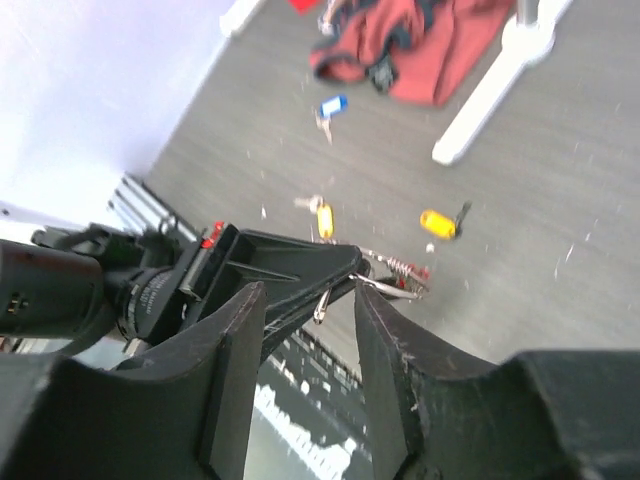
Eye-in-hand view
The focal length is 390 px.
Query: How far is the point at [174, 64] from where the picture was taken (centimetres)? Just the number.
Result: 80
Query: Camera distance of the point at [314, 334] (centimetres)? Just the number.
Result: 56
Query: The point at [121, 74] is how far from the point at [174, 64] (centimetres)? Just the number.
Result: 11
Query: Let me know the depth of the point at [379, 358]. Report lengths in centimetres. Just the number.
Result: 9
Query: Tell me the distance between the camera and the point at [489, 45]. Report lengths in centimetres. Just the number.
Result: 52
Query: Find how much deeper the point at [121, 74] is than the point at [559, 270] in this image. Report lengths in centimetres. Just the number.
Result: 31
